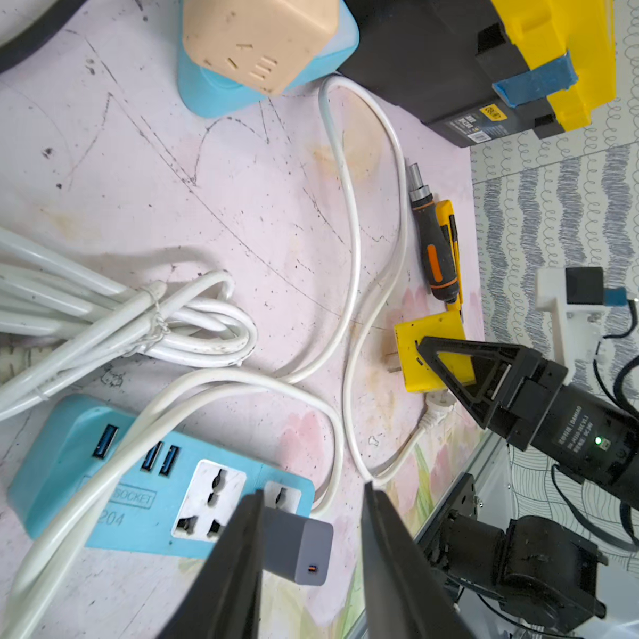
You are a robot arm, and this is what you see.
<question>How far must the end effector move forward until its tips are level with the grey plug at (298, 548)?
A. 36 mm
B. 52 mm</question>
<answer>B. 52 mm</answer>
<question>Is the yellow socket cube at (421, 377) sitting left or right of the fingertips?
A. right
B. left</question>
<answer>A. right</answer>
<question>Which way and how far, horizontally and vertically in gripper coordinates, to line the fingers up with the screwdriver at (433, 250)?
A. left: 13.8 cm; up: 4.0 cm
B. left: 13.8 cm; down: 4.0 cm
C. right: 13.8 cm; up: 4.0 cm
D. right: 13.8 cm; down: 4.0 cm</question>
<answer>D. right: 13.8 cm; down: 4.0 cm</answer>
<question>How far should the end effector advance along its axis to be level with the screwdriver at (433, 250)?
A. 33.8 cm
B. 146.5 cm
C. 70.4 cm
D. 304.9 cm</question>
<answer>A. 33.8 cm</answer>
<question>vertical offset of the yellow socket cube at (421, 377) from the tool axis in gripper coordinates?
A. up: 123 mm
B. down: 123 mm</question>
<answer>B. down: 123 mm</answer>
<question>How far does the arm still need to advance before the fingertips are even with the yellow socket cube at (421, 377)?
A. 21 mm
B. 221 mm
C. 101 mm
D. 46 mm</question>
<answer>B. 221 mm</answer>
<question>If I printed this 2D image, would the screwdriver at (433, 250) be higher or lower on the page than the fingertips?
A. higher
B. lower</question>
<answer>A. higher</answer>
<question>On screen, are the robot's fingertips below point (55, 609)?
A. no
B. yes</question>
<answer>A. no</answer>
